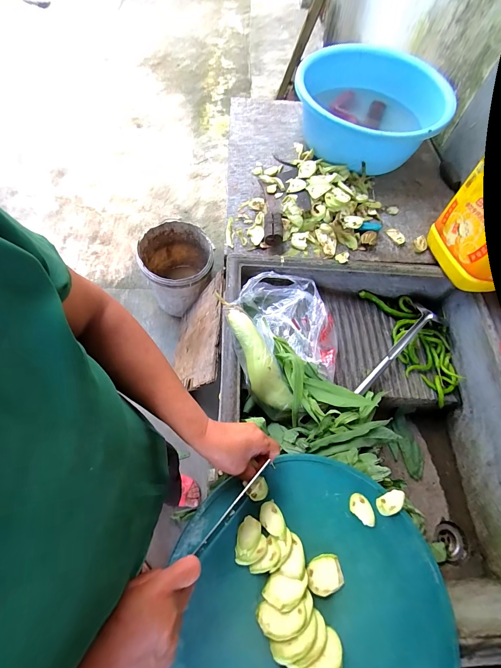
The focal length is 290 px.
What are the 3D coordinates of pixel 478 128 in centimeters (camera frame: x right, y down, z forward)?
(55.4, -49.9, 70.8)

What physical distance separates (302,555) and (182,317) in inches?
43.37

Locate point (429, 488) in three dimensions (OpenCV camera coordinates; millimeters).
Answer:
(371, 319, 604)

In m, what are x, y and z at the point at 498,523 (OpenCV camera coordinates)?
(0.451, 0.344, 0.531)

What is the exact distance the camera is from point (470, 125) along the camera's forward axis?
73.9cm

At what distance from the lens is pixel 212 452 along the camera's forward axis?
35.1 centimetres

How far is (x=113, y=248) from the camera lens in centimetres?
156.7

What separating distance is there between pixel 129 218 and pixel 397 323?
5.196 ft

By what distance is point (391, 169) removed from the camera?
777 millimetres

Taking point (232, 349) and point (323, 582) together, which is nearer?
point (323, 582)

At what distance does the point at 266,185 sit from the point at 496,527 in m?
0.854

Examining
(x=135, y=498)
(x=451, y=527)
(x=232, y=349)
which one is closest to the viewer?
(x=135, y=498)

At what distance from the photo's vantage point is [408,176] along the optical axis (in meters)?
0.791

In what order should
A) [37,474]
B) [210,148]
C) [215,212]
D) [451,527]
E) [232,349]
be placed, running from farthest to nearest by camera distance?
[210,148]
[215,212]
[451,527]
[232,349]
[37,474]

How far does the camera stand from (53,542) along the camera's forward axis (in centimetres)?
17.6

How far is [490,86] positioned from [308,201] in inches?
20.07

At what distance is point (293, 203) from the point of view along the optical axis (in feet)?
2.141

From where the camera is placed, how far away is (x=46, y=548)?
0.172 m

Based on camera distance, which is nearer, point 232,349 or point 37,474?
point 37,474

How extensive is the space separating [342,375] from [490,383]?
0.291 meters

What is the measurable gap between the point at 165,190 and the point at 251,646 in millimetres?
1919

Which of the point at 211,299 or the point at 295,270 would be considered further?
the point at 211,299

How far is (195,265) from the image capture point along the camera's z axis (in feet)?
4.718
